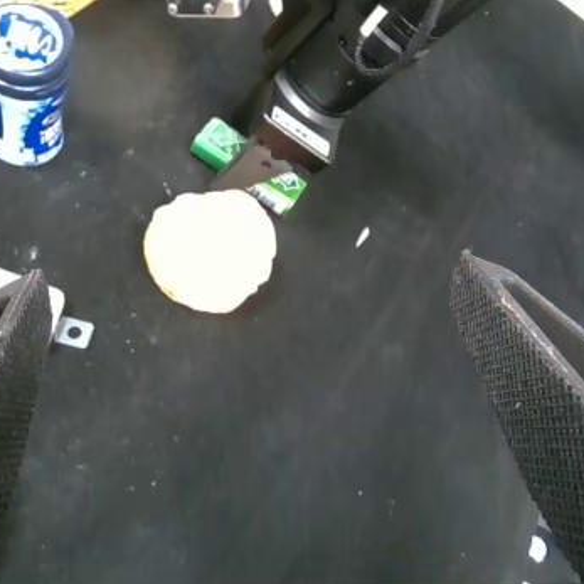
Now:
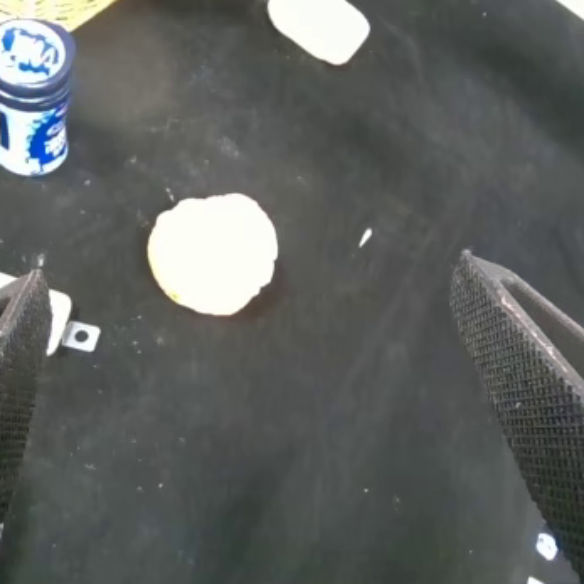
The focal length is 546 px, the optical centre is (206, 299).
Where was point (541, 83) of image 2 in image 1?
[540, 84]
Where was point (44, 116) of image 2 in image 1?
[40, 106]
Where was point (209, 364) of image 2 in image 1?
[204, 362]
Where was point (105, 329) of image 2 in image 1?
[98, 325]
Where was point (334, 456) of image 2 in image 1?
[328, 458]
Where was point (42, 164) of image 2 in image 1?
[37, 154]
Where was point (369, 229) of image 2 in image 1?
[367, 229]
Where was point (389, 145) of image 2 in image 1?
[389, 143]
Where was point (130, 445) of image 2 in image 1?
[122, 444]
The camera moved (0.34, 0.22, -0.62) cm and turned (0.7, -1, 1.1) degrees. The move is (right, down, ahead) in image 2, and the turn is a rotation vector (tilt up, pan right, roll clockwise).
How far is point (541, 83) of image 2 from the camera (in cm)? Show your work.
In image 1: (540, 84)
Lens distortion: small
With the camera's turn undone = (540, 84) rotated by (-0.7, 1, -1.1) degrees = (547, 83)
Shift in x = 547 − 541 = 6 px, too small to triangulate
Depth by eye ≈ 54.9 cm
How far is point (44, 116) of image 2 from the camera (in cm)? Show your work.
In image 1: (40, 106)
Lens distortion: small
With the camera's turn undone = (40, 106) rotated by (-0.7, 1, -1.1) degrees = (47, 118)
Shift in x = 47 − 44 = 3 px, too small to triangulate
Depth by eye ≈ 30.6 cm
